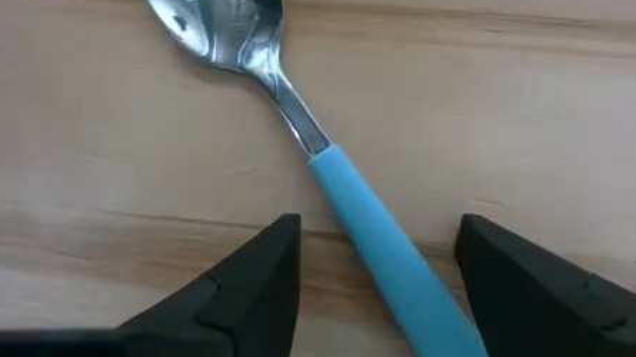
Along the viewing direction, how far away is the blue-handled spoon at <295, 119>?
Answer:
11 cm.
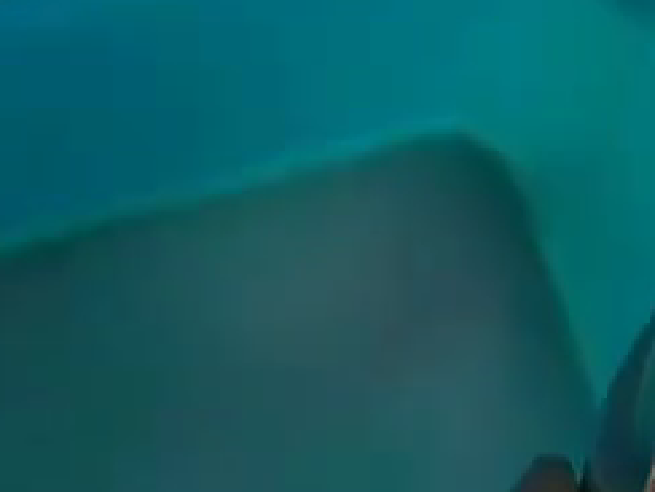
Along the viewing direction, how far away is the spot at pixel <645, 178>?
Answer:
13 cm.
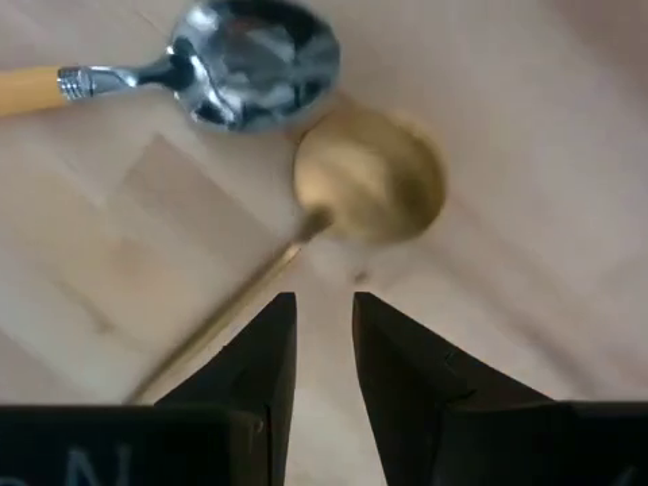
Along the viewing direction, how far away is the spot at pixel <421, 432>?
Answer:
7 cm.
